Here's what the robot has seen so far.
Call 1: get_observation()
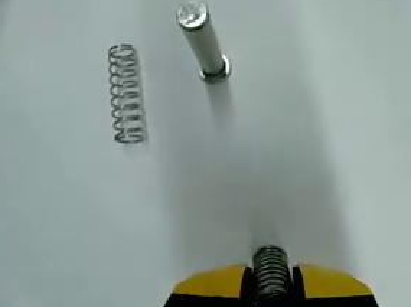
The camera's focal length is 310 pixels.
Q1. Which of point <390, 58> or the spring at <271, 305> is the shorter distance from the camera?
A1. the spring at <271, 305>

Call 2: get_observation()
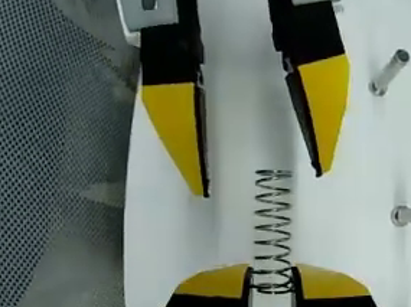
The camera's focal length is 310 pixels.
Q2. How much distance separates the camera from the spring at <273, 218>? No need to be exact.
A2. about 218mm

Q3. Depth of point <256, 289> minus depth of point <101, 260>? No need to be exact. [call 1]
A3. about -49mm

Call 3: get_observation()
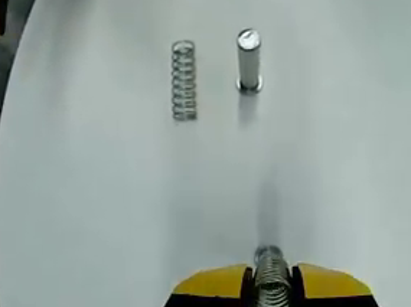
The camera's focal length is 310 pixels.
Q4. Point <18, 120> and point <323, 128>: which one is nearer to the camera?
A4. point <323, 128>

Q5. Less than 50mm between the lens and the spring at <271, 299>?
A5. no

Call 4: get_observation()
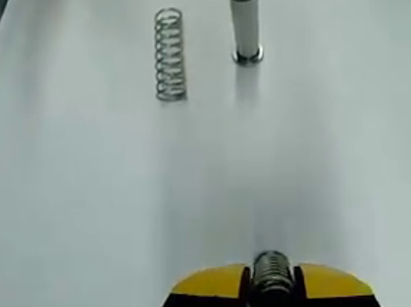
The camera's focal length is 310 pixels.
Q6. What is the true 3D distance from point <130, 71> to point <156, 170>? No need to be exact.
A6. about 59mm

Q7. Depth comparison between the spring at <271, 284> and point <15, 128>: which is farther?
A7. point <15, 128>

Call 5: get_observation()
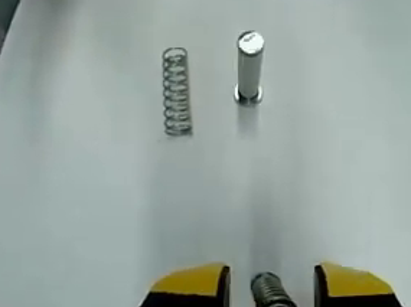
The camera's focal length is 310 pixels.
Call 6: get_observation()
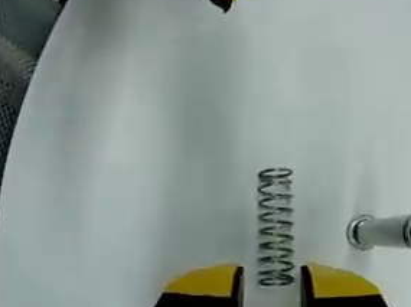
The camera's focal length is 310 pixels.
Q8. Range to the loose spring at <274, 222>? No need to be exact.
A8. about 130mm

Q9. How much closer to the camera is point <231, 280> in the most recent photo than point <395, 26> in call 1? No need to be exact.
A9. 43mm

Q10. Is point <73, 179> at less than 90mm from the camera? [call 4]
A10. no

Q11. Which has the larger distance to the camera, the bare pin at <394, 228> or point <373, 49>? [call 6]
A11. point <373, 49>

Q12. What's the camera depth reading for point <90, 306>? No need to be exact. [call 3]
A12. about 178mm

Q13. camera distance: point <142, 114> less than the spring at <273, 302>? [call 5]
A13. no

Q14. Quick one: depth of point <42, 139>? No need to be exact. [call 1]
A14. about 170mm

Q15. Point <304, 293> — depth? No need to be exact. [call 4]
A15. about 85mm

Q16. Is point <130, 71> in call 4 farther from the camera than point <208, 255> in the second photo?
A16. no

